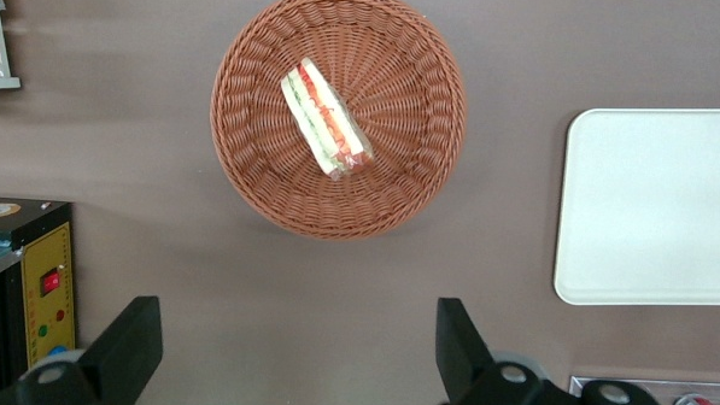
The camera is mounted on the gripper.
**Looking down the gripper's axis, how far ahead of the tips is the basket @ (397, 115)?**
around 16.7 inches

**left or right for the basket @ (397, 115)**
right

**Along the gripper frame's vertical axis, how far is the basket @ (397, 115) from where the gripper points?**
up: 1.2 inches

